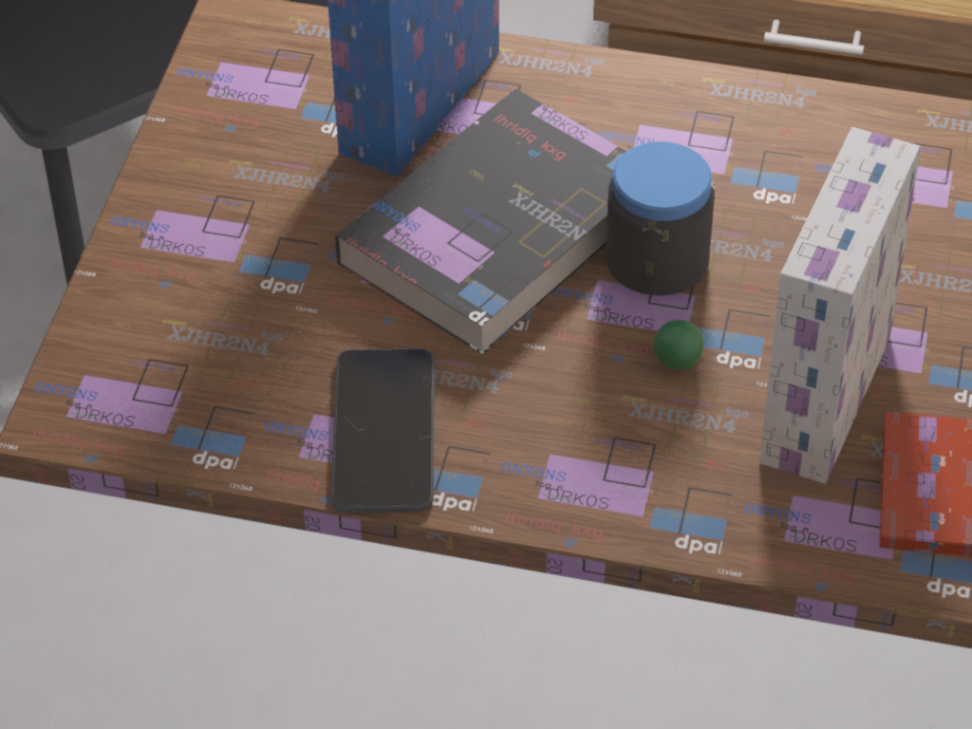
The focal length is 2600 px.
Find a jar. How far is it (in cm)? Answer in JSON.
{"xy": [660, 218], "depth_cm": 202.9}
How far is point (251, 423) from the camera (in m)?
2.01
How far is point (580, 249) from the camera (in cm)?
210.6
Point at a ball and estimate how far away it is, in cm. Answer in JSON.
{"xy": [678, 345], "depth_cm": 201.6}
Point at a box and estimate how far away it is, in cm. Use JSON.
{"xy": [837, 304], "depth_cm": 182.2}
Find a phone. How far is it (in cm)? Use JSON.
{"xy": [383, 431], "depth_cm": 199.5}
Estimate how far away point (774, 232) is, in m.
2.14
